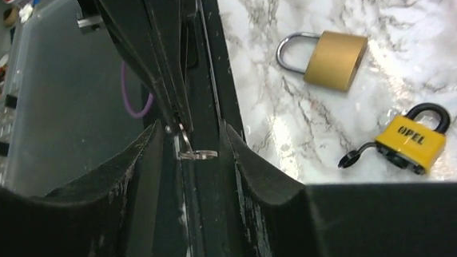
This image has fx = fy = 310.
> If I crop a thin strip at a time from the left side, which of the brass padlock seen at (339, 51) or the yellow padlock seen at (411, 146) stays in the picture longer?
[1] the yellow padlock
[2] the brass padlock
1
> If the brass padlock seen at (339, 51) got shoved toward the yellow padlock seen at (411, 146), would it move to the right from the camera's view?
[1] yes
[2] no
1
